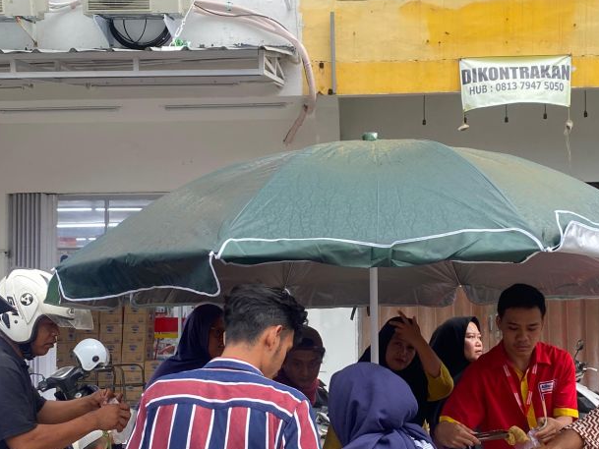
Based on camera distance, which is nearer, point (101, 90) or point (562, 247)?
point (562, 247)

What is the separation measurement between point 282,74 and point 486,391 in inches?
181

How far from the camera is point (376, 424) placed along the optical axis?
9.90 feet

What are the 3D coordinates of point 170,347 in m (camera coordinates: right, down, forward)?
(-1.29, 1.24, 9.89)

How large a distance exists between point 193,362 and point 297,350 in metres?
0.51

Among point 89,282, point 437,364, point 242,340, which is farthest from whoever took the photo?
point 437,364

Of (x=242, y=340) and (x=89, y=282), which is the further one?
(x=89, y=282)

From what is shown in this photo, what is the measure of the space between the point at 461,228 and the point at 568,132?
20.3ft

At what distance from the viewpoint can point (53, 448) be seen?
4.08 metres

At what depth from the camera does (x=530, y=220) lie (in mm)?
3375

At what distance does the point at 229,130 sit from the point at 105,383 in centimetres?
277

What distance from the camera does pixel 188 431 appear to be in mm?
2750

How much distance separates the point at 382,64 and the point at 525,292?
14.5ft

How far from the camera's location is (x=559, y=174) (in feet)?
14.0

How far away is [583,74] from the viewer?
870cm

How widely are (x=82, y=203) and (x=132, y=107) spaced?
46.0 inches

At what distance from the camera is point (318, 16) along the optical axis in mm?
9009

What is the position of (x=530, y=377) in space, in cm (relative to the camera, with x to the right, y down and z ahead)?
(121, 80, 507)

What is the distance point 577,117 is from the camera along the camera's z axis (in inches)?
378

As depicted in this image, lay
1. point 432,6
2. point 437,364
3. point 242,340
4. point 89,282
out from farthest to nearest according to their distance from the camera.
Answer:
point 432,6 > point 437,364 > point 89,282 > point 242,340

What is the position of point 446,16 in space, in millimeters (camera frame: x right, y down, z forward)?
(1321, -1874, 8856)

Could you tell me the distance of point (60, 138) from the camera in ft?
32.5
